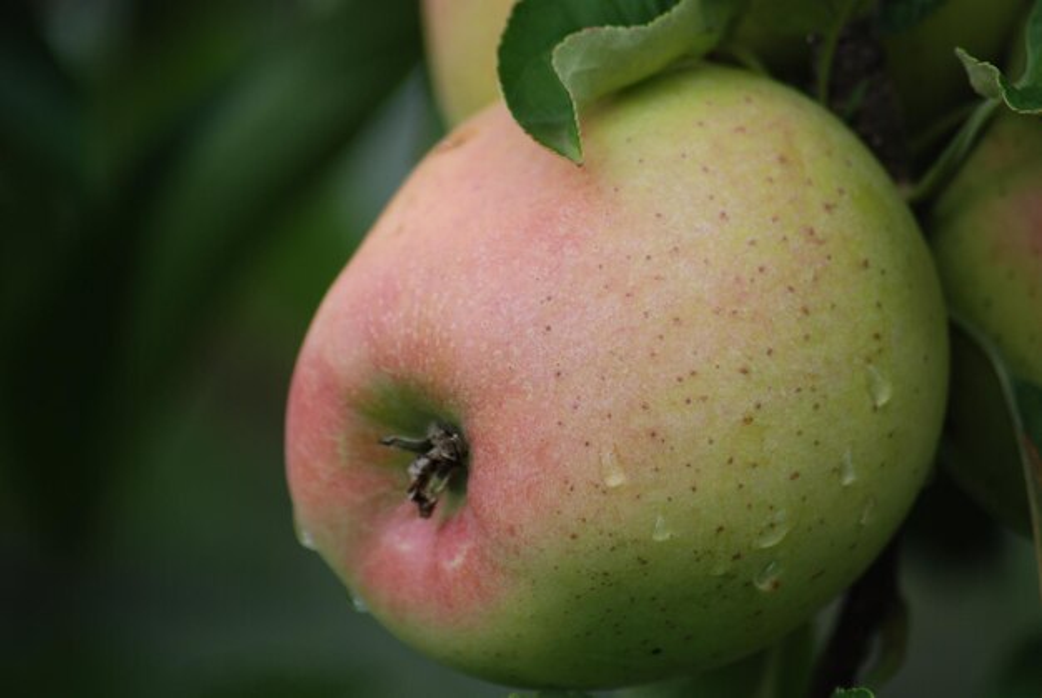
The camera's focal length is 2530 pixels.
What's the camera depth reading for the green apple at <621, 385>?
27.3 centimeters
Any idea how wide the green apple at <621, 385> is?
7.6 centimeters
